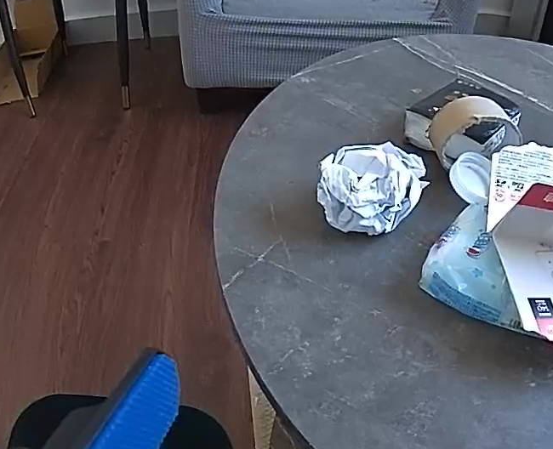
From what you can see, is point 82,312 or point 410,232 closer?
point 410,232

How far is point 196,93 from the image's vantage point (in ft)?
4.218

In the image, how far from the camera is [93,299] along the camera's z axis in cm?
89.0

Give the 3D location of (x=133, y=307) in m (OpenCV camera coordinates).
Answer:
(-0.249, 0.141, 0.875)

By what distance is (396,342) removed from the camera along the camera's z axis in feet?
0.692

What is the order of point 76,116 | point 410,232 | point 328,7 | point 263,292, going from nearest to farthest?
point 263,292 < point 410,232 < point 328,7 < point 76,116

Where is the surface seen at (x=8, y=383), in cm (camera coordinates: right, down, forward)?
(-45.5, 25.9, 75.9)

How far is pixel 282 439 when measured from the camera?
1.850ft

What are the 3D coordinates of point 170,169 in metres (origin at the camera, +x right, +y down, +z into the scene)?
(-0.238, -0.119, 1.147)

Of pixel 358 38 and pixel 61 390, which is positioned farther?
pixel 358 38

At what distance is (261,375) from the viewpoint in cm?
20.2

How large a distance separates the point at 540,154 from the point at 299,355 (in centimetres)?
15.1

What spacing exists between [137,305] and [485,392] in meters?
0.764

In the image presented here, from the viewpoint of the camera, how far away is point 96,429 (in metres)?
0.084

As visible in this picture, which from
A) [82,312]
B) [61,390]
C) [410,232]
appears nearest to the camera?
[410,232]

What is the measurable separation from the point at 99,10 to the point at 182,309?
48.50 inches

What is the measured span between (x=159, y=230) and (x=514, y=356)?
34.56 inches

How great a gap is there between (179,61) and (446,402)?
4.978ft

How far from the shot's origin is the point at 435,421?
0.182 m

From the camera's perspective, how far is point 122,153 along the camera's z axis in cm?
120.1

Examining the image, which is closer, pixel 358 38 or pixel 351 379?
pixel 351 379

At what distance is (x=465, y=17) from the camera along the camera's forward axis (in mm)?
1051

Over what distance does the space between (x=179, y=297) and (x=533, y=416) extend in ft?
2.500
